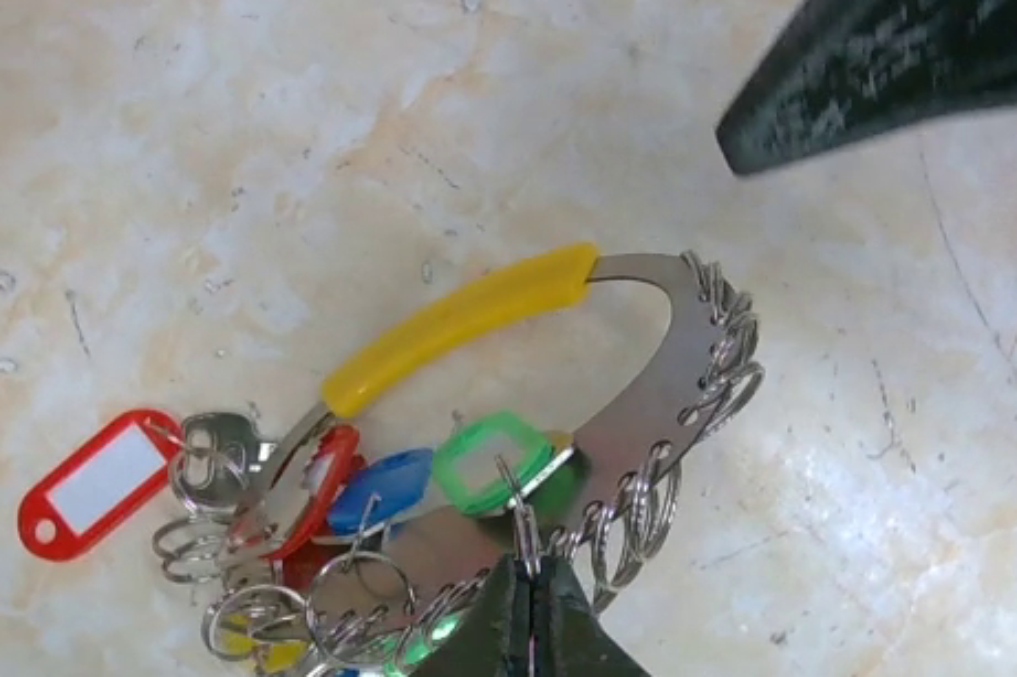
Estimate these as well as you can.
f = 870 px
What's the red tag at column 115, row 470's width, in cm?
Approx. 2.2 cm.
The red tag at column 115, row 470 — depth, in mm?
Approx. 224 mm.
